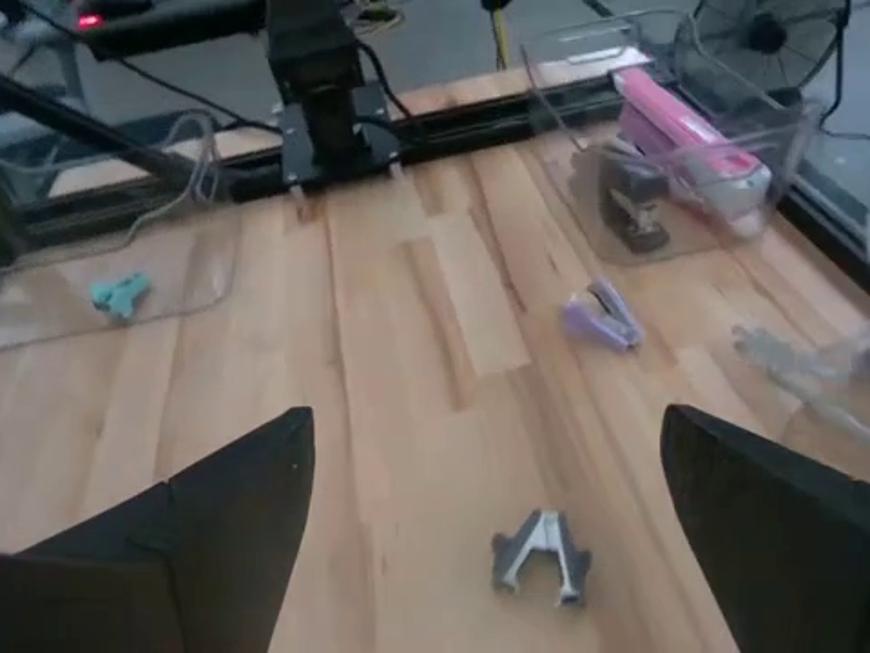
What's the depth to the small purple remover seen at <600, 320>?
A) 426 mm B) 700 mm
A) 426 mm
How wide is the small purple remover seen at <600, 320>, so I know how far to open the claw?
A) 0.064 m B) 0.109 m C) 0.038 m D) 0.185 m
C) 0.038 m
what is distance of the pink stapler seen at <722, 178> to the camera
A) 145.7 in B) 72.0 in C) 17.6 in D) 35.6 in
C) 17.6 in
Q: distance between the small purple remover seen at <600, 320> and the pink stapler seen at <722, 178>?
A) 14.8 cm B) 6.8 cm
A) 14.8 cm
